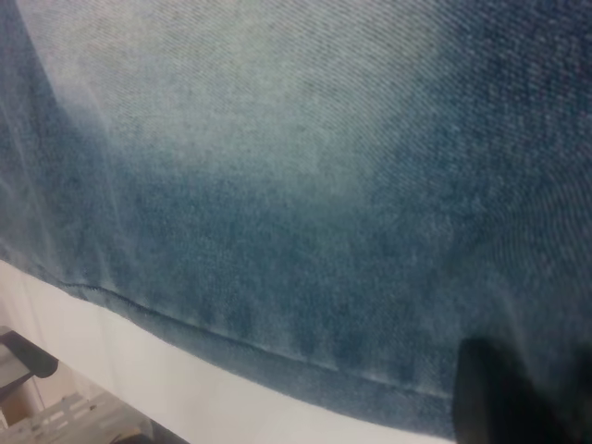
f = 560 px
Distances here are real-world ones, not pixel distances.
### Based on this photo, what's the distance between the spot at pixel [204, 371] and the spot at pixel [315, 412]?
The spot at pixel [204, 371] and the spot at pixel [315, 412] sit about 0.065 metres from each other.

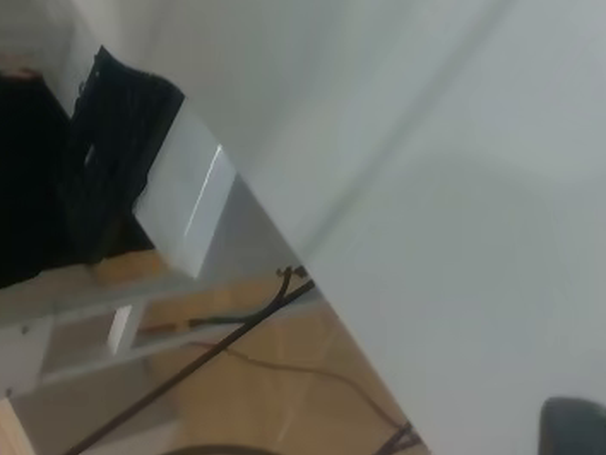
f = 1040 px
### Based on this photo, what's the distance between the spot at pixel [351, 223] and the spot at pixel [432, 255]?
The spot at pixel [351, 223] and the spot at pixel [432, 255] sit about 0.034 metres from each other.

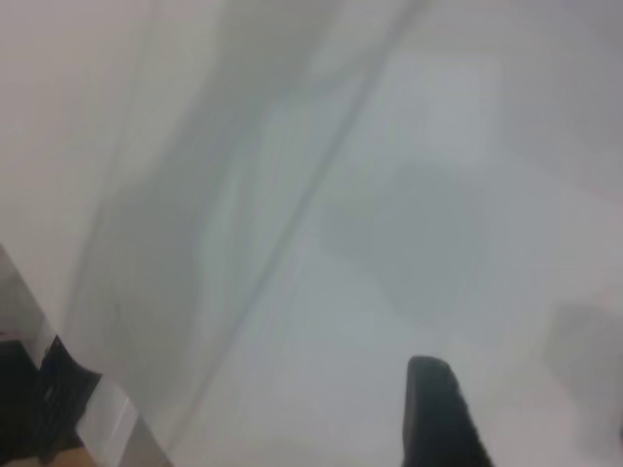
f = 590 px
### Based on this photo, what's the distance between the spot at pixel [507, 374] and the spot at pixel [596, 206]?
The spot at pixel [507, 374] and the spot at pixel [596, 206] sit about 0.061 metres from each other.

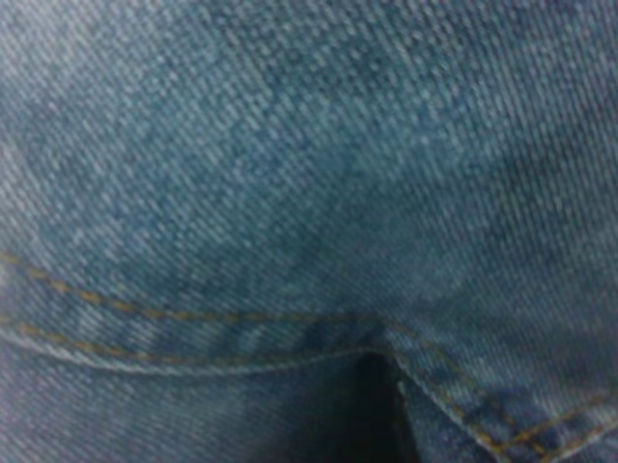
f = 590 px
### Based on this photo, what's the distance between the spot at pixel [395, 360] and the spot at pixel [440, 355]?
The spot at pixel [395, 360] and the spot at pixel [440, 355] sit about 0.007 metres from each other.

